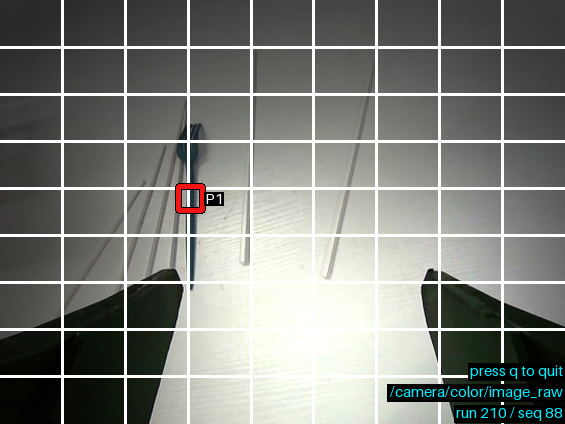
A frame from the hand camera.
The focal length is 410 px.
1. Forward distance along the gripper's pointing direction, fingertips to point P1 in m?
0.205 m
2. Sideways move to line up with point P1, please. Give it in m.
0.111 m to the left
